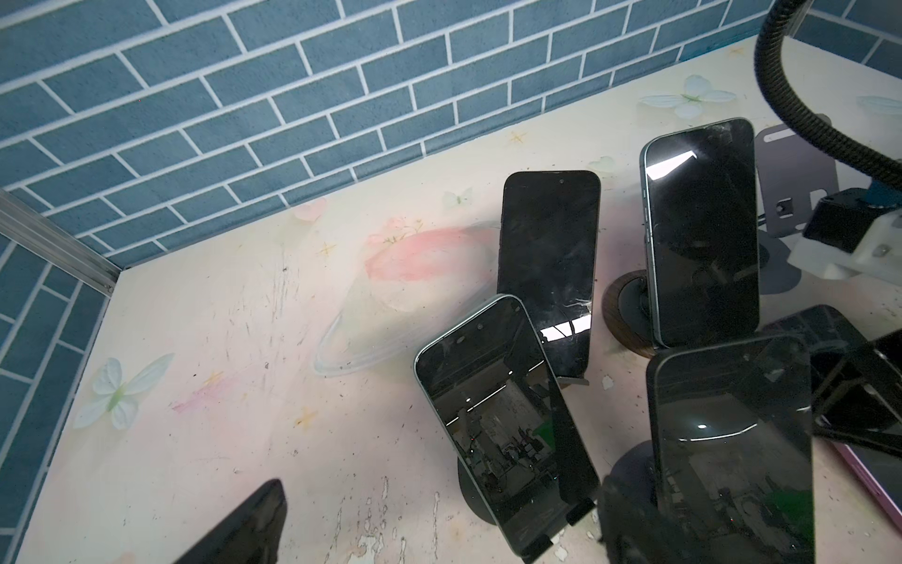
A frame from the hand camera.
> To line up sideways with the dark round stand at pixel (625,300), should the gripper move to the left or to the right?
Right.
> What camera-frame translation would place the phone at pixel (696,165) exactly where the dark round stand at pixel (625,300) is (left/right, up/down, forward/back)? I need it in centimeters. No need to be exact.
Left: 0 cm, then down: 9 cm, then forward: 8 cm.
